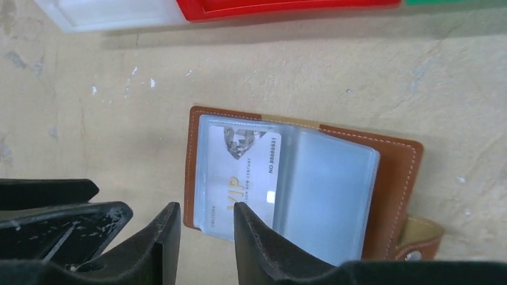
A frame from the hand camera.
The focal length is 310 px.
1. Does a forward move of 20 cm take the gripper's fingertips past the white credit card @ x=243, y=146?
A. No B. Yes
B
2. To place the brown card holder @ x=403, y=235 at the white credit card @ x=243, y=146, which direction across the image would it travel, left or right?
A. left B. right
A
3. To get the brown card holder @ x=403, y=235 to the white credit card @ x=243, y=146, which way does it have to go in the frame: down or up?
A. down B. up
B
